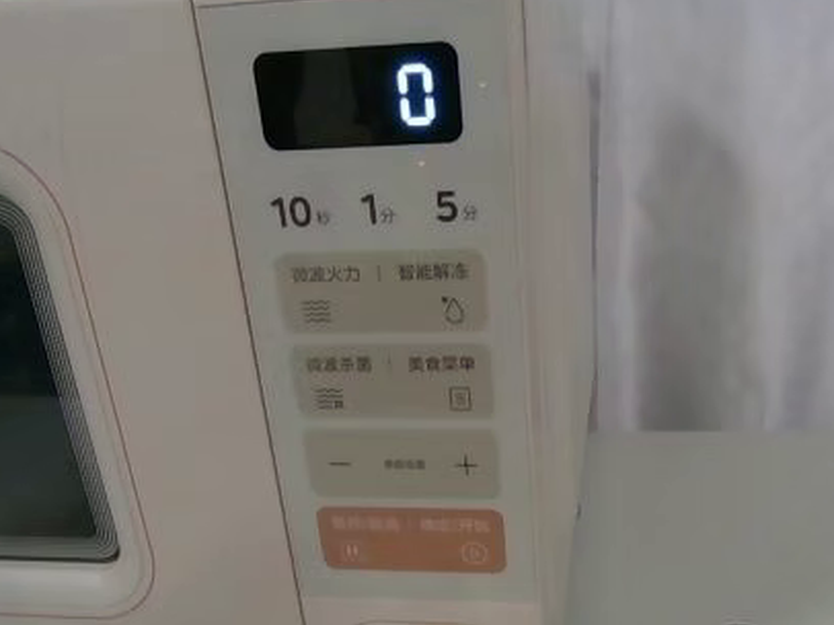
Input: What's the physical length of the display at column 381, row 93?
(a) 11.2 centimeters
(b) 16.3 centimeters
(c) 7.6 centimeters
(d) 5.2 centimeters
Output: (d) 5.2 centimeters
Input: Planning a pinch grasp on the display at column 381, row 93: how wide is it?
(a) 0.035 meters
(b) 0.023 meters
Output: (b) 0.023 meters
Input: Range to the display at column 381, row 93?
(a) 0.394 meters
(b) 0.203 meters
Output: (b) 0.203 meters
